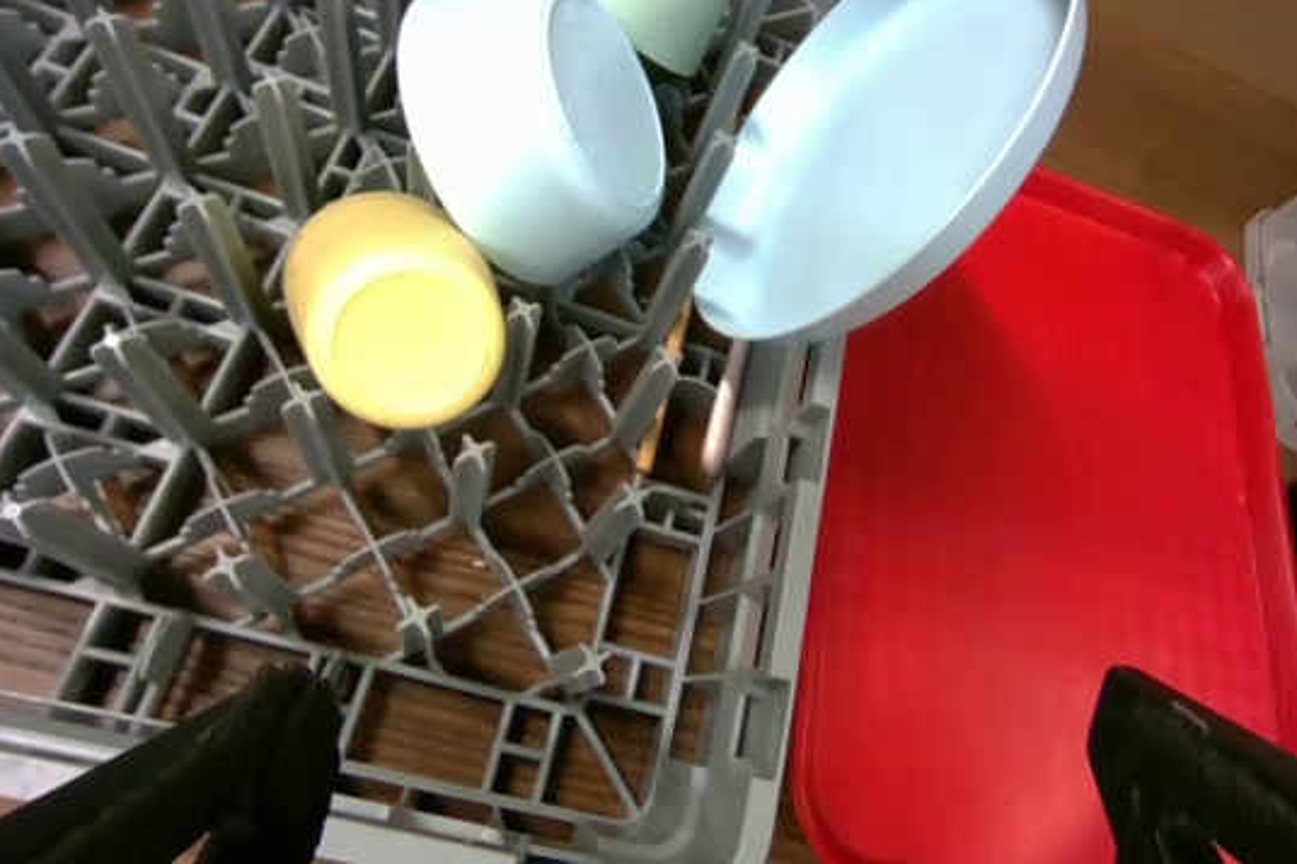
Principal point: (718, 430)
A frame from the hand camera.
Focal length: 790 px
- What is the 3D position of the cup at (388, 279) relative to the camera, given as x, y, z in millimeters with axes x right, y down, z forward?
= (-94, -44, 225)
